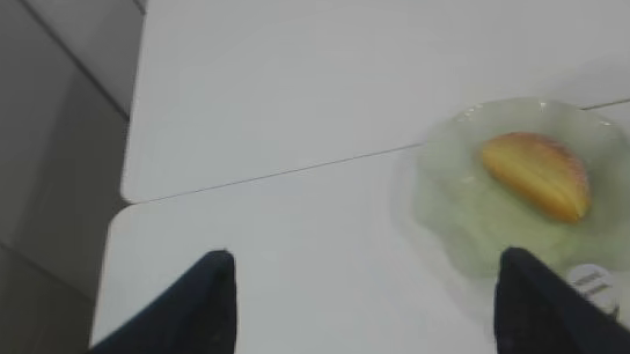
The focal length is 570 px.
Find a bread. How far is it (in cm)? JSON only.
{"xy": [532, 163], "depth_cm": 54.6}
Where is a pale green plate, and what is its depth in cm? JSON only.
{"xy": [477, 219], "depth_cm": 58.4}
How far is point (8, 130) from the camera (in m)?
1.014
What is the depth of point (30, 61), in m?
1.092
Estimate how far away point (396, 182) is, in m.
0.634
